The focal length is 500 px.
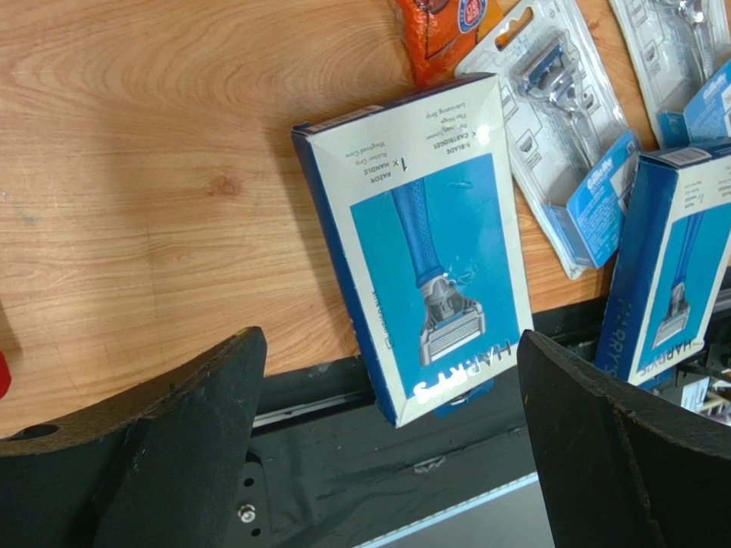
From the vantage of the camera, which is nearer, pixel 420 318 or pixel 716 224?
pixel 420 318

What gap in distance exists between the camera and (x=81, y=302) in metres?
0.251

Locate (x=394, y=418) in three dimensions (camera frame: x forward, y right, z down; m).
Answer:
(0.311, 0.018, 0.091)

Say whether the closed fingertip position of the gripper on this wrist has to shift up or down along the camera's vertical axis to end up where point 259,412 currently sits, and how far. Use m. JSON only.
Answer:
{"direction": "down", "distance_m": 0.068}

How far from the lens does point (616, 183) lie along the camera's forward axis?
349mm

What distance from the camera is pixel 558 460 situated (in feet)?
0.355

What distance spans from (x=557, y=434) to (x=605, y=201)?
11.35 inches

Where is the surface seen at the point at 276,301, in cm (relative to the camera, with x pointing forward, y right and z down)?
(29.2, -5.1, 1.6)

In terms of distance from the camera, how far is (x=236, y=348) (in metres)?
0.123

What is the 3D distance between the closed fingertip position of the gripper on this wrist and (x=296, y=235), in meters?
0.151

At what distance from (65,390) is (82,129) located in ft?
0.429

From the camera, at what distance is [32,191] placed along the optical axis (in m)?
0.230

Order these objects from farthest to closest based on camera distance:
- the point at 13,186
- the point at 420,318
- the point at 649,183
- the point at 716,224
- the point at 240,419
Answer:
1. the point at 716,224
2. the point at 649,183
3. the point at 420,318
4. the point at 13,186
5. the point at 240,419

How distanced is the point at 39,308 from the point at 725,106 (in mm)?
487

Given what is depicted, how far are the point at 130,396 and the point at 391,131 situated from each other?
7.57 inches

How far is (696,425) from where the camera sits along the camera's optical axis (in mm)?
77

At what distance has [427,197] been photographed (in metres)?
0.274

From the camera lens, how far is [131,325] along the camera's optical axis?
0.264 metres

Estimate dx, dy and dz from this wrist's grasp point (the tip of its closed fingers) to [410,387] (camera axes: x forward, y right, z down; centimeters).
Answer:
(16.0, 2.1, 5.1)

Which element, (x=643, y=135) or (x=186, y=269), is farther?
(x=643, y=135)

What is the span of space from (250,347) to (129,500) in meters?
0.059

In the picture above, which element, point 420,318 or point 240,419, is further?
point 420,318

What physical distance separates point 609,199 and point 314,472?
284mm

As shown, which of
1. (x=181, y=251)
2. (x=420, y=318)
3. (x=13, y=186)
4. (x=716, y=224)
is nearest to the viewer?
(x=13, y=186)

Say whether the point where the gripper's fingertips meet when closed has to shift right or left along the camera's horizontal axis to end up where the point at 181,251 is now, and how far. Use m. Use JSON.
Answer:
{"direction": "left", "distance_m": 0.103}

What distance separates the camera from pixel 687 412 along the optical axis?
0.081m

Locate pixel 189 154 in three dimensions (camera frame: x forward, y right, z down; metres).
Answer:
(0.251, -0.087, -0.060)
